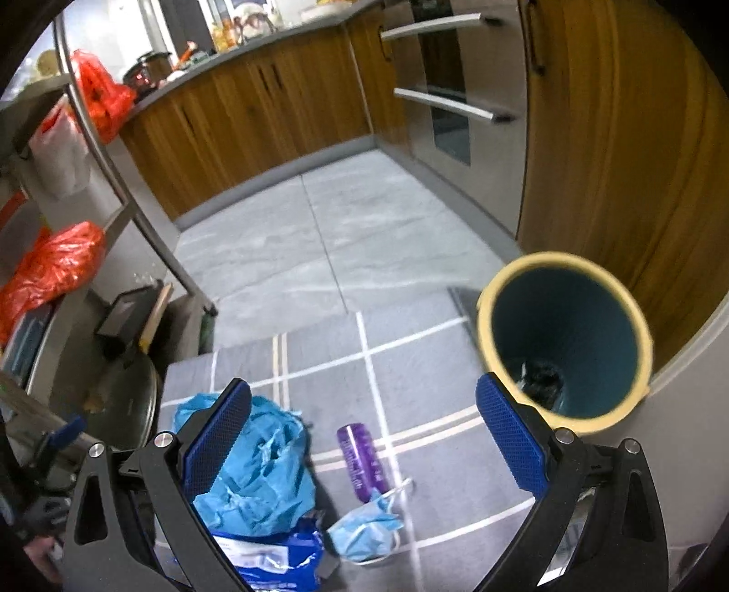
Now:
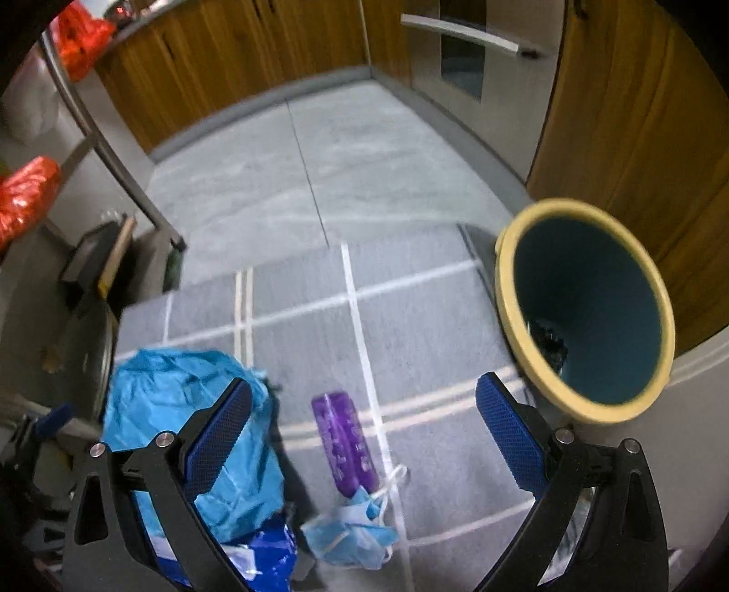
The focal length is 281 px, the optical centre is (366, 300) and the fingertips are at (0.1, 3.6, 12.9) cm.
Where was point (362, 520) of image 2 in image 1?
[375, 513]
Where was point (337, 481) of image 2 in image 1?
[357, 490]
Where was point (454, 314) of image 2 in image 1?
[446, 361]
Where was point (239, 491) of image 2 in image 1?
[280, 496]
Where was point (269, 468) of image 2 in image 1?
[304, 481]
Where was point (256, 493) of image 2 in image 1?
[294, 497]
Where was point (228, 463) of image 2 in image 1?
[271, 475]
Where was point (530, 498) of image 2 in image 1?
[529, 499]
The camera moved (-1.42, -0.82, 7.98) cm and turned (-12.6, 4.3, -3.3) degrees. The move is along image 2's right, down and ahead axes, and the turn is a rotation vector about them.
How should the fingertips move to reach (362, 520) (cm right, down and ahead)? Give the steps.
Same point in image 1: (375, 513)
Lens distortion: large, but it mostly cancels out here
Corrected for the turn = (375, 513) rotated by (12.6, -4.3, 3.3) degrees = (345, 428)
Shift in y = 428 - 520 = -92 px
Pixels from centre = 428 - 300 = 128 px
Depth = (focal length × move down - pixels from centre × move ahead) / shift = (281 × (-0.82) - 128 × 7.98) / (-92) = (-230.42 - 1021.44) / (-92) = -1251.86 / (-92) = 13.6 cm
Right of the camera ≈ -0.2 cm
Down from the camera ≈ 13.7 cm
Offset = (right, down, depth) - fingertips = (-0.2, 13.7, 13.6) - (0.1, 3.6, 12.9) = (-0.3, 10.1, 0.7) cm
Between the fingers? no
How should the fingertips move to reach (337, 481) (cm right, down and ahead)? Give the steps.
Same point in image 1: (357, 490)
Lens distortion: too large to triangulate
Depth by eye ≈ 18.3 cm
Right of the camera ≈ -2.2 cm
Down from the camera ≈ 13.9 cm
Offset = (right, down, depth) - fingertips = (-2.2, 13.9, 18.3) - (0.1, 3.6, 12.9) = (-2.3, 10.3, 5.4) cm
Between the fingers? no
